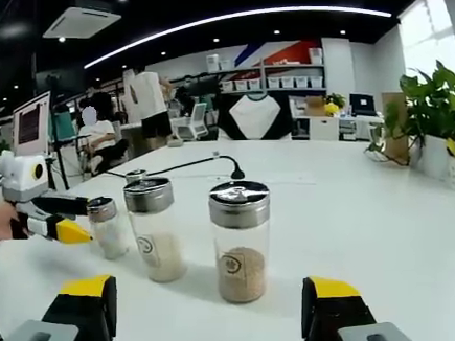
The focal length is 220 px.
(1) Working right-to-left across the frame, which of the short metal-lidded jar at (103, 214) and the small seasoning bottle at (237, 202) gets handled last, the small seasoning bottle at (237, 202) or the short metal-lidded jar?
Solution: the short metal-lidded jar
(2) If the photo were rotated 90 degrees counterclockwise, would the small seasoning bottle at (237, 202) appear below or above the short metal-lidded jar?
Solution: above
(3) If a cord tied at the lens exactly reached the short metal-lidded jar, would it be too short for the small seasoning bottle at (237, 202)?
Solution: no
